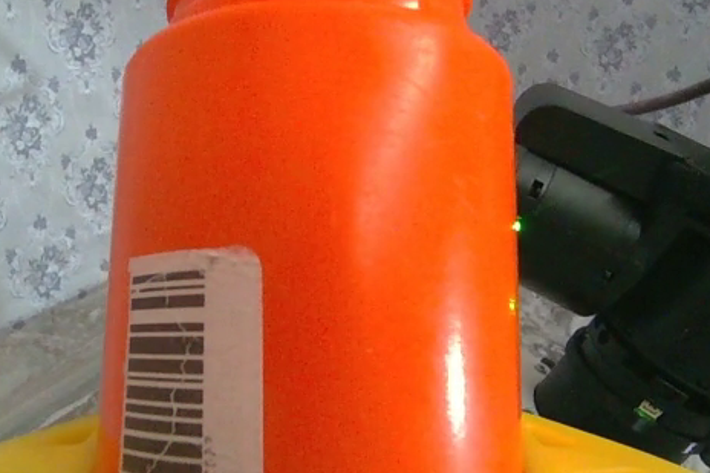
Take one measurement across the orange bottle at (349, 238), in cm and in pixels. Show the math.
True span ≈ 4.5 cm
Endpoints: (112, 238), (514, 238)
Span in pixels = 514 - 112 = 402 px
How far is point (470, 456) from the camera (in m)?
0.06
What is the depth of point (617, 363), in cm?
22.1
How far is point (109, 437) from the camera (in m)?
0.06
